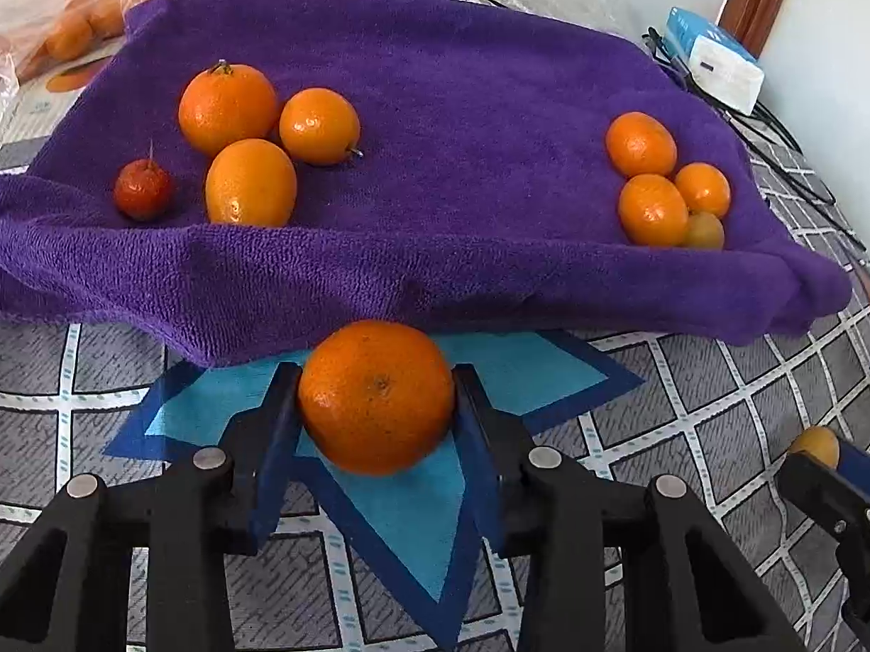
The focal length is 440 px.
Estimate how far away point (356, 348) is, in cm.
10.3
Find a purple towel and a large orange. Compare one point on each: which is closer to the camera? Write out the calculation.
Purple towel: pixel (475, 215), depth ≈ 16.7 cm
Large orange: pixel (376, 384), depth ≈ 9.8 cm
Compare the depths: 9.8 < 16.7
Answer: large orange
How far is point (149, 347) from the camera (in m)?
0.123
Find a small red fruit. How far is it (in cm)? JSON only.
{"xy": [143, 189], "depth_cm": 13.8}
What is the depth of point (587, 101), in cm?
24.0
